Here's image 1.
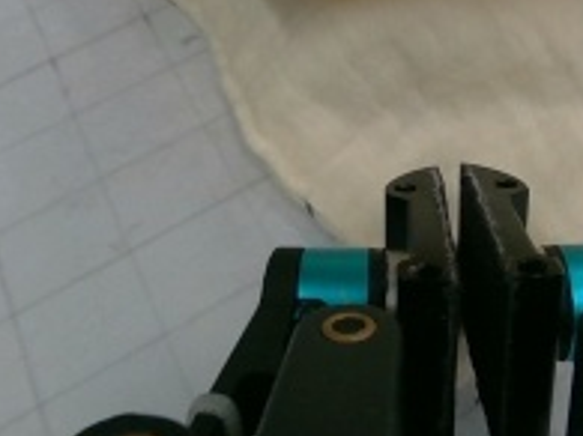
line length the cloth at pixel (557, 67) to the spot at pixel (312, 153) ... 0.052 m
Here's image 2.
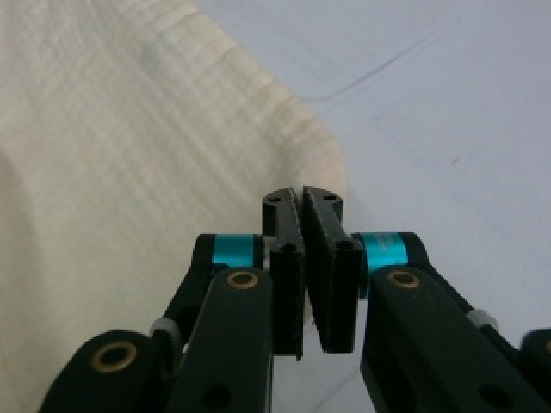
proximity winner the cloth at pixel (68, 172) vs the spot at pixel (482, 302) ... the spot at pixel (482, 302)
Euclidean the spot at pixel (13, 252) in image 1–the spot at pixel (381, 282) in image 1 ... 0.084 m
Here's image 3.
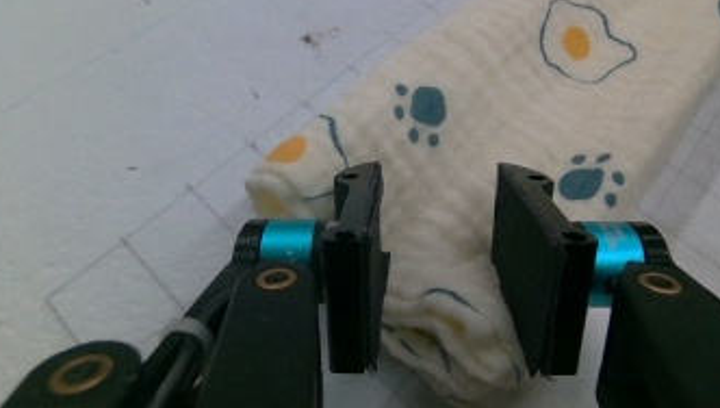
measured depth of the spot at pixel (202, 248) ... 0.119 m
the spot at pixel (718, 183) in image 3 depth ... 0.129 m
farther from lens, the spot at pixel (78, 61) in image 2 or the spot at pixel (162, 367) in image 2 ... the spot at pixel (78, 61) in image 2
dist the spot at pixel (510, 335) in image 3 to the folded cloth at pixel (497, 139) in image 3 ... 0.053 m
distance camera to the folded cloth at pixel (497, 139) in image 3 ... 0.118 m
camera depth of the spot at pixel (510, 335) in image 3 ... 0.085 m
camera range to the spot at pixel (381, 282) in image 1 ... 0.082 m
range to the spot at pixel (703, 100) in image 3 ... 0.142 m
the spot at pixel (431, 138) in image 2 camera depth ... 0.169 m
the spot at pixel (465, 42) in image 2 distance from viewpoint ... 0.199 m
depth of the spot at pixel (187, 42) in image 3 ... 0.150 m
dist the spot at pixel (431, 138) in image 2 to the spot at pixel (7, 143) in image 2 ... 0.191 m
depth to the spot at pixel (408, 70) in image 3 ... 0.116 m
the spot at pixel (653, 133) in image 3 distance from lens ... 0.119 m
